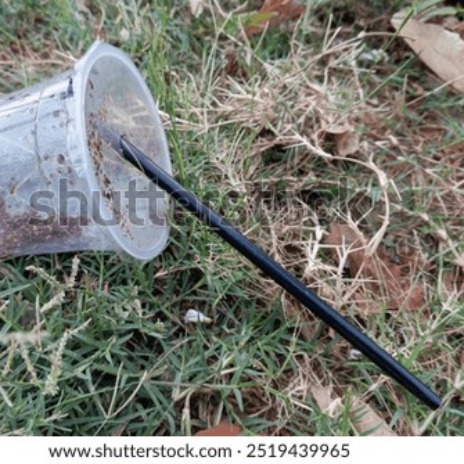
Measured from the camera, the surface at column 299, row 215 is 0.48 m away.
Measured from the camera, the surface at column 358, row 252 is 0.46 m away.
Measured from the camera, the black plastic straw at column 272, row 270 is 0.41 m away.
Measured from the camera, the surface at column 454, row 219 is 0.48 m away.
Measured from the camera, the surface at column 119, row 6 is 0.54 m away.
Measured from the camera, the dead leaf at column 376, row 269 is 0.46 m away.
